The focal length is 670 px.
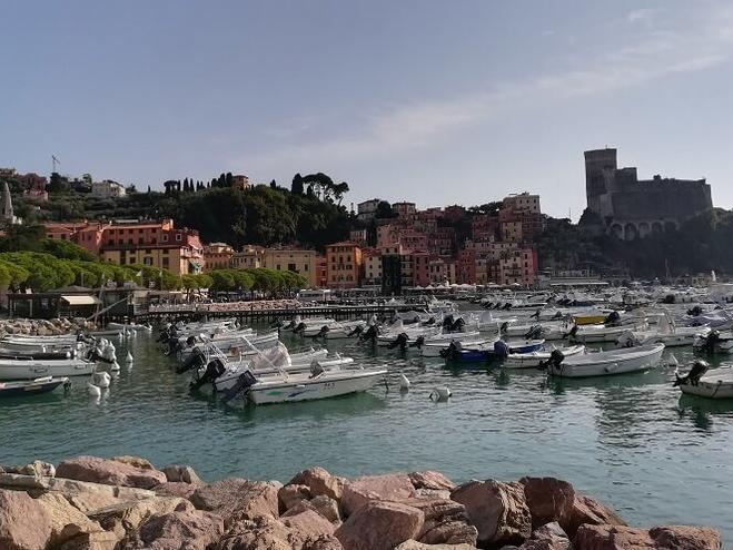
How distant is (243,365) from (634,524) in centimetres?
1886

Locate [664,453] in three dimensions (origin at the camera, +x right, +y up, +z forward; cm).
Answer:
(754, -452, 1686)

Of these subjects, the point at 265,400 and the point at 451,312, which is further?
the point at 451,312

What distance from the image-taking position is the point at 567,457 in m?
16.9

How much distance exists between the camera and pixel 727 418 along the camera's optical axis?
2069 cm

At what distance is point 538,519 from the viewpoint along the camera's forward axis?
9.30m

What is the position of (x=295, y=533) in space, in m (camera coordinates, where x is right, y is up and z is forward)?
(-0.80, -2.92, 7.59)

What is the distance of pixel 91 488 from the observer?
10.0 metres

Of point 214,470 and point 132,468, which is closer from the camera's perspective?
point 132,468

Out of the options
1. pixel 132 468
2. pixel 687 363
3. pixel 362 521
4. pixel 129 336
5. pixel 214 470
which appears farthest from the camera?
pixel 129 336

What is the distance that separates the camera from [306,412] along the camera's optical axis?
2362 centimetres

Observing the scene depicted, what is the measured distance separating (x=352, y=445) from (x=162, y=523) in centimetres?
1117

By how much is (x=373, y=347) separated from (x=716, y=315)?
25601mm

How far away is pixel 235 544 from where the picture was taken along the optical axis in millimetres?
7172

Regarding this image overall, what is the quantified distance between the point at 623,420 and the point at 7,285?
60683mm

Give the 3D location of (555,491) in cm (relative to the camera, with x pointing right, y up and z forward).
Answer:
(264, -302, 934)

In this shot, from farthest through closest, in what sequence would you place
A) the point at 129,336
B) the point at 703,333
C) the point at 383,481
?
the point at 129,336
the point at 703,333
the point at 383,481

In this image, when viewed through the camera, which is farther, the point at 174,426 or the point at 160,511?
the point at 174,426

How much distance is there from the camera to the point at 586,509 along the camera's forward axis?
371 inches

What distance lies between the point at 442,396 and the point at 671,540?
17569 millimetres

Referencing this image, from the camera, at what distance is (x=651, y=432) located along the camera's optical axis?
19.3 meters

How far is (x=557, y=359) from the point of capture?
98.1 ft

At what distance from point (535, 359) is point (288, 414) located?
14168 mm
